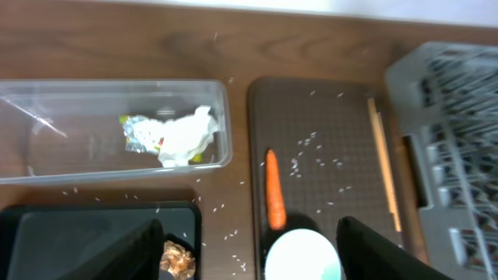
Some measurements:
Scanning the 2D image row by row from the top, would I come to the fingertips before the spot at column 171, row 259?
Yes.
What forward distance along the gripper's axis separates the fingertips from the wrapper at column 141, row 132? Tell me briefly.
Something like 29.7 cm.
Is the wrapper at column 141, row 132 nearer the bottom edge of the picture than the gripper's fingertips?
No.
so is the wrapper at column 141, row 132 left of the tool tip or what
Yes
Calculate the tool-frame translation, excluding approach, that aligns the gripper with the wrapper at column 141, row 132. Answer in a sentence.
It's 17.6 cm to the left and 9.5 cm down in the gripper's frame.
